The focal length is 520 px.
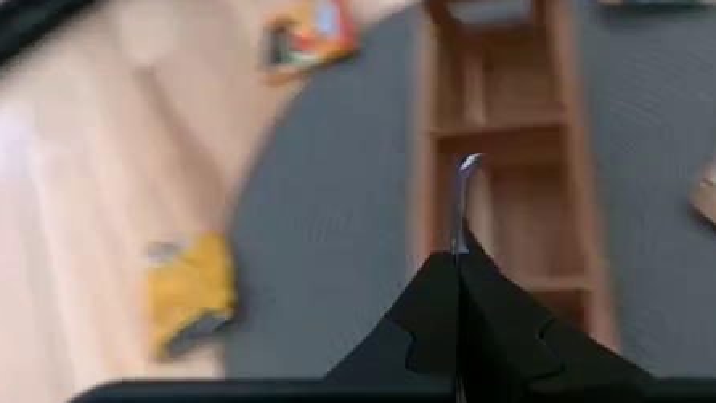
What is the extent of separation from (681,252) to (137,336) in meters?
0.302

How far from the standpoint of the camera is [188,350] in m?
0.305

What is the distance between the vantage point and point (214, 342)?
300 millimetres

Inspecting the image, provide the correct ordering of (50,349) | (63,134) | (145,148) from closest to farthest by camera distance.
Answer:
(50,349) → (145,148) → (63,134)

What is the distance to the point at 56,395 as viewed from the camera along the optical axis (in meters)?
0.326

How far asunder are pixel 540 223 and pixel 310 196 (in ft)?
0.449

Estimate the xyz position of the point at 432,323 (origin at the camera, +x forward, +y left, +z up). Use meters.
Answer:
(0.073, -0.011, -0.017)

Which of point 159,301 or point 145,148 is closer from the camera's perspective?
point 159,301

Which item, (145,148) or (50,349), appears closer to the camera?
(50,349)

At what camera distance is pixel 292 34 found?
379 mm

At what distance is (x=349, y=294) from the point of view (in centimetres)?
28.2

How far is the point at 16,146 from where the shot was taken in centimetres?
44.8

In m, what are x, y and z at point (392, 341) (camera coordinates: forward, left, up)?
(0.068, -0.005, -0.018)

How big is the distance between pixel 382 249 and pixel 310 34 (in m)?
0.173

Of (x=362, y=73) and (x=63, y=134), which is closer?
(x=362, y=73)

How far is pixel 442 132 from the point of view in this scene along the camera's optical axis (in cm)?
24.8

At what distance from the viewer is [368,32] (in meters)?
0.359

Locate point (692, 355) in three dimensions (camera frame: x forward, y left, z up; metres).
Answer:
(0.211, -0.144, -0.067)

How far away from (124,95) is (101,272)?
14.9cm

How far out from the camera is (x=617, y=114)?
0.268 meters

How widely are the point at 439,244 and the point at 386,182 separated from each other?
0.080m

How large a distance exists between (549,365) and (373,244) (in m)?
0.230

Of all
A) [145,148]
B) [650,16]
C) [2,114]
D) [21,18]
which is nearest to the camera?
[650,16]
